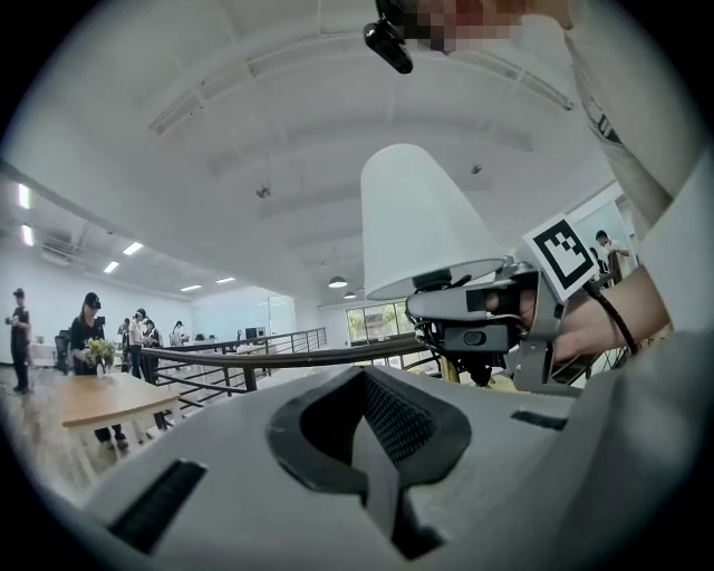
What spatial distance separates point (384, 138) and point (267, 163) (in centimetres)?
185.7

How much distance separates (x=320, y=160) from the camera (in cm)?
232.4

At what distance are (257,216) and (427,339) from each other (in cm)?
427.4

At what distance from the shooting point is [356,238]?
496.0 centimetres

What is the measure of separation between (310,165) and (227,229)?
1921 millimetres

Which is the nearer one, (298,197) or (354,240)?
(298,197)

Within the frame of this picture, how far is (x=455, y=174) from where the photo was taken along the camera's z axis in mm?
2847

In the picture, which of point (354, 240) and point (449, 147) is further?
point (354, 240)

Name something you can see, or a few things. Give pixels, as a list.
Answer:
- shade [420,218]

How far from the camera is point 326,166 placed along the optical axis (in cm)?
248.7

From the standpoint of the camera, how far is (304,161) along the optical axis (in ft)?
7.471

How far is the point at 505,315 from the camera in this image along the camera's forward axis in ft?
0.402

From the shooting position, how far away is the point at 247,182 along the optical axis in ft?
7.741

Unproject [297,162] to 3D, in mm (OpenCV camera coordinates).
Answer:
(-977, -1965, 2270)

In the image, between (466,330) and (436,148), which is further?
(436,148)

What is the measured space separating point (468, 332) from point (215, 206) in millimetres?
3636

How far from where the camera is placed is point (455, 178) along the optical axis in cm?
297.0

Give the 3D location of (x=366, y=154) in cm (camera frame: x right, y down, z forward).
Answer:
(13.5, -211.8, 233.9)
